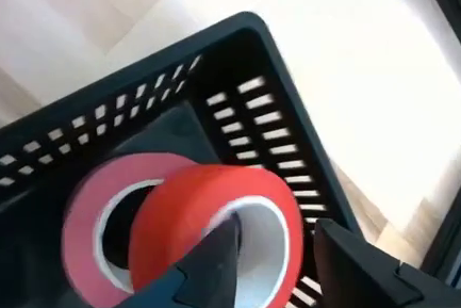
Quick one: gripper-relative move to the red tape roll at (232, 203), all three components?
left 1.6 cm; up 1.0 cm; forward 0.5 cm
Fingertips to the pink roll at (98, 240), what's the distance?
Options: 16.7 cm | 6.2 cm | 10.2 cm
6.2 cm
